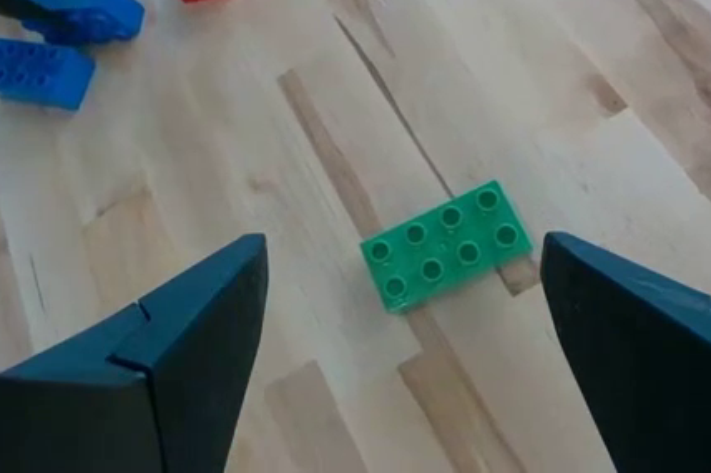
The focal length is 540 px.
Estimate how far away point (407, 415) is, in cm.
22.2
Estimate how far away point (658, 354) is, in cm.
7.2
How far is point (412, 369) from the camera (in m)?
0.226
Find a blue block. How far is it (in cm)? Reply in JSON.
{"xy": [35, 73], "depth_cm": 30.3}
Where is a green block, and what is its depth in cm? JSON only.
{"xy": [431, 254], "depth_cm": 21.7}
